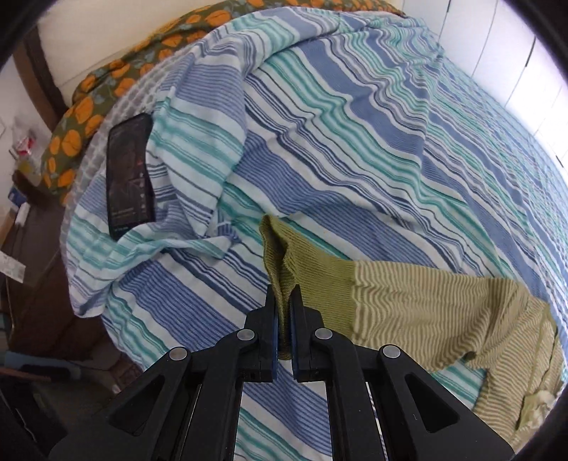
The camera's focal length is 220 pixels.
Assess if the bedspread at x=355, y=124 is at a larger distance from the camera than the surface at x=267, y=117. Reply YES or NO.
YES

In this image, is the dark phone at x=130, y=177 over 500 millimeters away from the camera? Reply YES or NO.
NO

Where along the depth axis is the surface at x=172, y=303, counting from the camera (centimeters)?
About 19.5 centimeters

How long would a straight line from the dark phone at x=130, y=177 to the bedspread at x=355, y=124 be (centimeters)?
About 31.6 centimeters

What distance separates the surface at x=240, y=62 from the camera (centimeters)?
About 19.8 centimeters

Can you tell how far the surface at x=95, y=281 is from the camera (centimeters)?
About 16.7 centimeters

